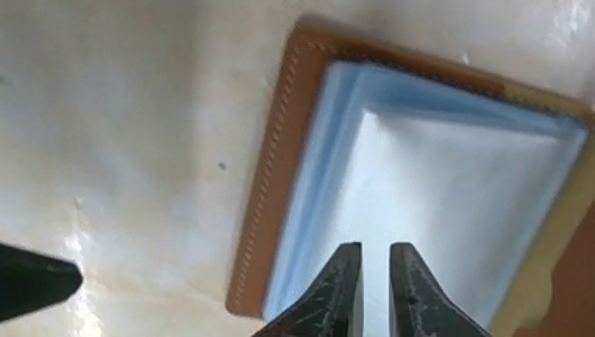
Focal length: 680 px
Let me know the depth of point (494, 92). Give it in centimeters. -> About 17.6 cm.
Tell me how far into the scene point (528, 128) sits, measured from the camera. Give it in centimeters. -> About 17.0 cm.
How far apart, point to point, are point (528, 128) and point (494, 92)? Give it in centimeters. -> About 1.4 cm.
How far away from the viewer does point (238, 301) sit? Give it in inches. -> About 9.0 in.
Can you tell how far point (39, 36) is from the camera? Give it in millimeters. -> About 191 mm.
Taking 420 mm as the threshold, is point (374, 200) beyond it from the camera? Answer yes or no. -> No.
